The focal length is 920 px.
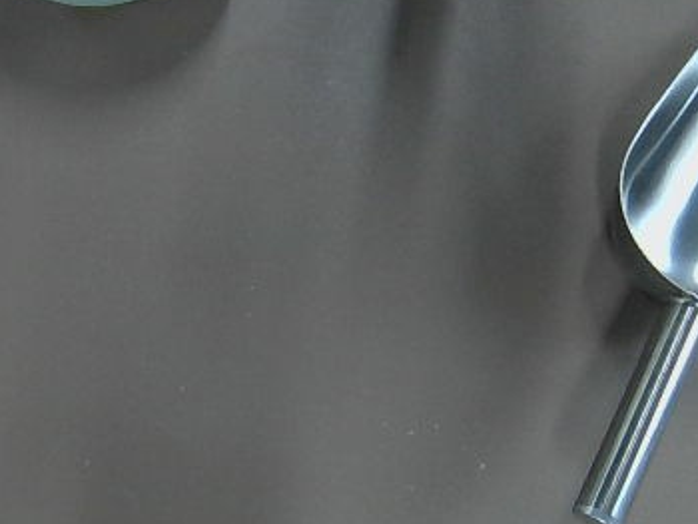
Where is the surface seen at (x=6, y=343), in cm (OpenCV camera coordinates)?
(-15.4, 3.7, 40.3)

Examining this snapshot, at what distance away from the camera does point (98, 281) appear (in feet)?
1.34

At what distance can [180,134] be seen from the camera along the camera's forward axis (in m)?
0.42

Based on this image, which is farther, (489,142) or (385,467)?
(489,142)

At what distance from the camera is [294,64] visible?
43.2 centimetres

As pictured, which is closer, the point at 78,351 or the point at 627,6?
the point at 78,351

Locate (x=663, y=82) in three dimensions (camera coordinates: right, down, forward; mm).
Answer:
(141, -81, 436)

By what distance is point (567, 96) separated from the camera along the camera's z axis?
1.421 ft

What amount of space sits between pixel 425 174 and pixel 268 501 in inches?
6.39

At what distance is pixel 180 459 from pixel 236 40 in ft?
0.64

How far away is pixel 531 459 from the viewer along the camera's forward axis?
0.40m

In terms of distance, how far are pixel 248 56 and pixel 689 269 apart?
0.21 m

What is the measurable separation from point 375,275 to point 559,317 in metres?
0.08

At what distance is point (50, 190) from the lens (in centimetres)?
41.7

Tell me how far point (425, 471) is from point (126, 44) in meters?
0.24

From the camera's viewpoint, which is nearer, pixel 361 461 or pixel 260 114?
pixel 361 461

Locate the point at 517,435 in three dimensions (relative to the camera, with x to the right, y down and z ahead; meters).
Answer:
(0.073, 0.076, 0.404)

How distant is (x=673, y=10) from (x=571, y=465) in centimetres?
21.2

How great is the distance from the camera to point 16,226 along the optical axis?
41.3 centimetres

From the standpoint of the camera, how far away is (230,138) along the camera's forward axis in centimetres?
42.5

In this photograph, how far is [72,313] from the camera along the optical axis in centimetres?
40.7
